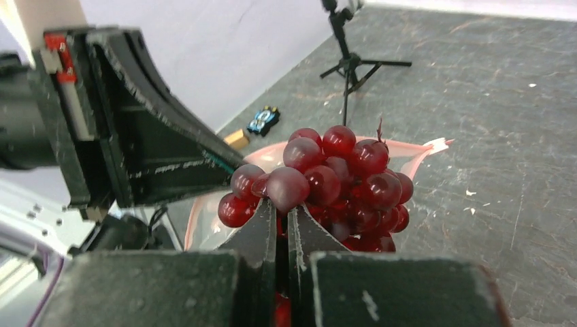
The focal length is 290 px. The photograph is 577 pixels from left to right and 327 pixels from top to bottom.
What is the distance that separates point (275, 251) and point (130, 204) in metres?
0.13

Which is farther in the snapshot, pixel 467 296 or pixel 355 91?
pixel 355 91

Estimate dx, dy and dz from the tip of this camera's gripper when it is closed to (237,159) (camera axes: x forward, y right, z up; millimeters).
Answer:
(47, -31, 20)

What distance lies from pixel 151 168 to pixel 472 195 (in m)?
0.36

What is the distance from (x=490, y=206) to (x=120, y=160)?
385 mm

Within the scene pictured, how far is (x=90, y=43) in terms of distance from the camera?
0.442ft

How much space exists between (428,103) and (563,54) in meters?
0.19

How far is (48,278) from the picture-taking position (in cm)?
62.0

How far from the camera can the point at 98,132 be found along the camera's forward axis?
0.15 metres

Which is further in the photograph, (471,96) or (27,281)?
(27,281)

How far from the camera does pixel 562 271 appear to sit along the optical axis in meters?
0.28

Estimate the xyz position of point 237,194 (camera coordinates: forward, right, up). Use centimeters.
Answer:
(15.2, -2.6, -1.5)

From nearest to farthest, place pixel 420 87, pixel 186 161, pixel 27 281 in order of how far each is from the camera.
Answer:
1. pixel 186 161
2. pixel 420 87
3. pixel 27 281

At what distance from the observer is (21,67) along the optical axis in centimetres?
15.8

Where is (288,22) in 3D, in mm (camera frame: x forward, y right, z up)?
(754, 3, 364)

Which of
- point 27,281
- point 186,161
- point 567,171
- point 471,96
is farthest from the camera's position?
point 27,281

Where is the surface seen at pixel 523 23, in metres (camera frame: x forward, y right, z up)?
(0.500, 0.406, 0.241)

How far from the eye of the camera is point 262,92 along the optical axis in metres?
0.72

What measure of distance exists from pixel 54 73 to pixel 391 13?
2.411ft

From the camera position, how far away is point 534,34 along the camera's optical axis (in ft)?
1.56

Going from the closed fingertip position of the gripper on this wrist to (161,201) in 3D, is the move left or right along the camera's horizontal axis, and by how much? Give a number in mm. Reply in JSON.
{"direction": "left", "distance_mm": 78}

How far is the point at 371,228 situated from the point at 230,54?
25.92 inches

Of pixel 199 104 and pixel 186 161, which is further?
pixel 199 104

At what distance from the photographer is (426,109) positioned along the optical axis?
47.5 cm

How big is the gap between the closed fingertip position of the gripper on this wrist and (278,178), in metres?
0.03

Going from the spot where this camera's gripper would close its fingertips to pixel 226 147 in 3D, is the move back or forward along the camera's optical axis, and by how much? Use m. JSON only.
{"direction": "forward", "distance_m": 0.046}

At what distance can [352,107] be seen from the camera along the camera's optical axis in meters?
0.55
